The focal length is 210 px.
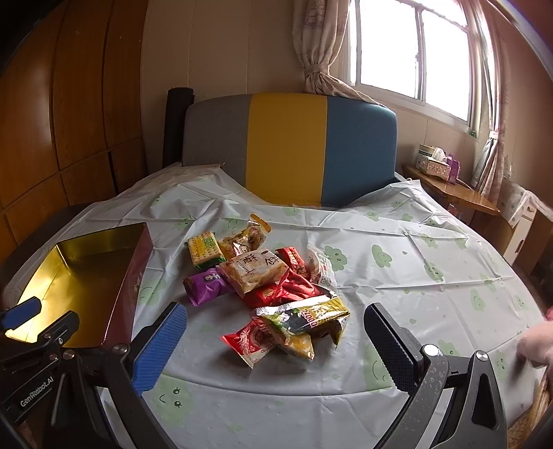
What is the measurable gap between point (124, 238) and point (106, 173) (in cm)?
100.5

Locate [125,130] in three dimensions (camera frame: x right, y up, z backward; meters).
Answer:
(-0.992, 0.738, -1.006)

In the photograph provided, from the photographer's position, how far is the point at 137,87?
3.175 feet

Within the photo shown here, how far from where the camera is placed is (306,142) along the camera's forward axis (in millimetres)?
910

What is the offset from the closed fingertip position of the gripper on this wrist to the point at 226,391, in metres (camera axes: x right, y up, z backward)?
(-0.050, -0.116, -0.043)

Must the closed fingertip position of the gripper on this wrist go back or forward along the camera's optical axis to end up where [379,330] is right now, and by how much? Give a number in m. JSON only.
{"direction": "back", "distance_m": 0.041}

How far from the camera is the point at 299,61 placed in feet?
2.75

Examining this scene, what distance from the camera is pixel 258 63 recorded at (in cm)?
92.9

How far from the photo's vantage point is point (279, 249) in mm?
363

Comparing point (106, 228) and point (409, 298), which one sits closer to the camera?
point (409, 298)

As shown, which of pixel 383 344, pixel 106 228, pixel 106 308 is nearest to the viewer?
pixel 383 344

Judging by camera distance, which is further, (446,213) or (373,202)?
(373,202)

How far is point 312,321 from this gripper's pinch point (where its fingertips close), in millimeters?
107

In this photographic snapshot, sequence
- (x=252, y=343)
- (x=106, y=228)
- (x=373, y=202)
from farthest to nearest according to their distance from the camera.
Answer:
(x=373, y=202), (x=106, y=228), (x=252, y=343)

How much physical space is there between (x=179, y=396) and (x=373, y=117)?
45.97 inches

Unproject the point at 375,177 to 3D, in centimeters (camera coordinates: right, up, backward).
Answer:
(49.0, 31.4, -92.3)

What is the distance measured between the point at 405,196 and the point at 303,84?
33.28 inches

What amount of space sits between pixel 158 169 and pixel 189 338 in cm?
151.3

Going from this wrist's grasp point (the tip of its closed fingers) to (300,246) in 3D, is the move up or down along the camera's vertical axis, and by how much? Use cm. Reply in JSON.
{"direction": "up", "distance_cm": 2.7}

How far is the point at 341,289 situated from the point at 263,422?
0.22m

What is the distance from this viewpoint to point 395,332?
7.6cm

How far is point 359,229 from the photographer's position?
0.45 metres

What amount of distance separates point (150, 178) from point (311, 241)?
77.9 centimetres

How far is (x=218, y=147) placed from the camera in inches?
38.20

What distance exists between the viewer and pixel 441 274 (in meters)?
0.33

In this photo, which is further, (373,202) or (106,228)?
(373,202)

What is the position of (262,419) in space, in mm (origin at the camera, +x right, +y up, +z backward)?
(-12, -170, -150)
